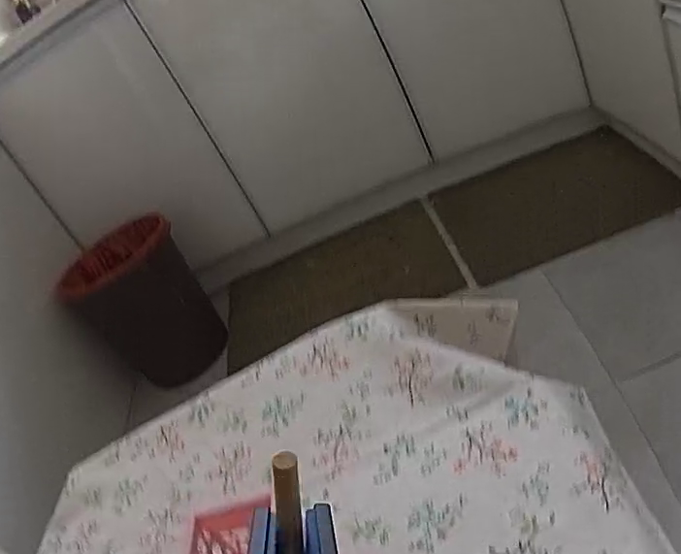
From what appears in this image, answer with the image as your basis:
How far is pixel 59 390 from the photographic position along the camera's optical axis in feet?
3.30

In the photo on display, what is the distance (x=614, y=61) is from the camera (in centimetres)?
103.3

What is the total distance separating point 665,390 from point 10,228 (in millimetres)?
1172

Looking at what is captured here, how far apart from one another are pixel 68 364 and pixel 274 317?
0.43 meters

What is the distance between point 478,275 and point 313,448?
626 mm

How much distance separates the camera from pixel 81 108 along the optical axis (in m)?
1.13

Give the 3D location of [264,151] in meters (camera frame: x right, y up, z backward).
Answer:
(-0.156, 0.267, -1.243)

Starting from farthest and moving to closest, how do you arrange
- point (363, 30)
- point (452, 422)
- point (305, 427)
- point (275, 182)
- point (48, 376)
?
point (275, 182), point (363, 30), point (48, 376), point (305, 427), point (452, 422)

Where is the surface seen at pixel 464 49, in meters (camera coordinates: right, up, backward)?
(0.259, 0.477, -1.168)

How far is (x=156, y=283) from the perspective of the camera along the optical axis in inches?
42.63

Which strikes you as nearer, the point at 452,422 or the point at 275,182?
the point at 452,422

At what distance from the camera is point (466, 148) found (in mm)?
1297

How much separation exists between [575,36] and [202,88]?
2.594 feet

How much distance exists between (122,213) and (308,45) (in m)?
0.54

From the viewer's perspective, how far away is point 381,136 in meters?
1.26

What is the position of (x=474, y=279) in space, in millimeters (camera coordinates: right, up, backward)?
(245, -1, -1078)

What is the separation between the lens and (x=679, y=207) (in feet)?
3.28

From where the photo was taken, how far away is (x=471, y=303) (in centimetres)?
69.3

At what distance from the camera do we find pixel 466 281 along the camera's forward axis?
1084 millimetres

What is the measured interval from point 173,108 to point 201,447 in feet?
2.60

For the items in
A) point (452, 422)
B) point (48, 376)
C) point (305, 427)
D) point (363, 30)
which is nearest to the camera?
point (452, 422)

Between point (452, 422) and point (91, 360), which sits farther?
point (91, 360)

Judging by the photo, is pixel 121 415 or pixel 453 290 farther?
pixel 121 415
